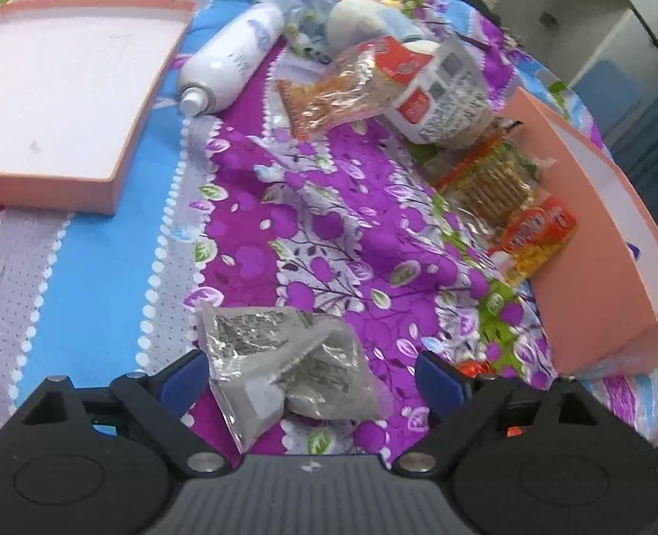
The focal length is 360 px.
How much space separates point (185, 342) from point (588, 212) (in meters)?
0.349

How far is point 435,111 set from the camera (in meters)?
0.315

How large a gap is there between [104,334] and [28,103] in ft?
0.792

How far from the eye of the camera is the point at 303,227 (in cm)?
25.3

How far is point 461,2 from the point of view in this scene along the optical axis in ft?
1.838

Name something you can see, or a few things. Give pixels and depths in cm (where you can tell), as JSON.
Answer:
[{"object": "crumpled silver-grey foil snack pouch", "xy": [286, 369]}, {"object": "shallow pink box lid", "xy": [39, 95], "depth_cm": 21.7}]

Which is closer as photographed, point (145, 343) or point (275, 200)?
point (145, 343)

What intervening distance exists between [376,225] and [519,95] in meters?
0.315

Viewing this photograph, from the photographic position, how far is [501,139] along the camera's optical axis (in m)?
0.341

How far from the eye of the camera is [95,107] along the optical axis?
0.767 ft

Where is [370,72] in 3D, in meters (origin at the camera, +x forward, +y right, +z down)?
(0.339, 0.046, -0.206)

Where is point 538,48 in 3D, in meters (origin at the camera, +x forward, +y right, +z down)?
(1.623, 1.310, -1.347)

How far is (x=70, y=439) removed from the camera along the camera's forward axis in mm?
53

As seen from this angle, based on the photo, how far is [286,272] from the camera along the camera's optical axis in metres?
0.226

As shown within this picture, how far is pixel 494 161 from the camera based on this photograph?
346mm

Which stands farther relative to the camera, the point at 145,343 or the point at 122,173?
the point at 122,173

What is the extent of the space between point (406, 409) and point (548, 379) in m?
0.149

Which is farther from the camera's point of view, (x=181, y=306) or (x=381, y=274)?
(x=381, y=274)
